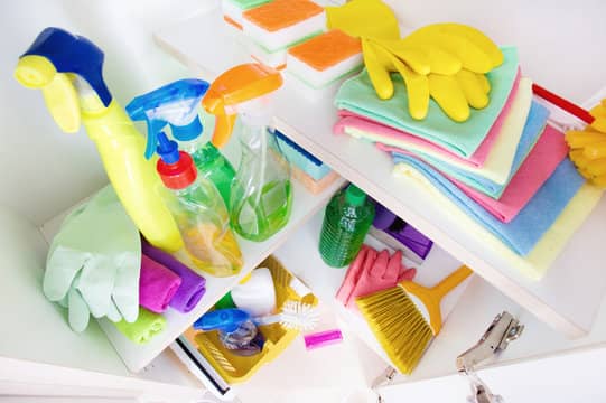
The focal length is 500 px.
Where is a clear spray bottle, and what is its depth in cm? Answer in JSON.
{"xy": [255, 149], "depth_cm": 61.0}
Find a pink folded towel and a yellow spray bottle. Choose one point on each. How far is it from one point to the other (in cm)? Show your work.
Pink folded towel: pixel (520, 180), depth ~ 50.2 cm
Yellow spray bottle: pixel (100, 122), depth ~ 47.4 cm
Offset across the image ~ 41.7 cm
Depth offset = 50.2 - 47.4 = 2.8 cm
Distance = sqrt(offset across the image**2 + depth offset**2) = sqrt(41.7**2 + 2.8**2) = 41.8 cm
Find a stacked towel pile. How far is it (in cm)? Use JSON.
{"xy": [483, 162], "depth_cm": 47.6}
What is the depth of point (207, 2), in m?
0.748
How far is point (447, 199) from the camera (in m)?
0.509
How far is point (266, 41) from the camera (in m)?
0.590
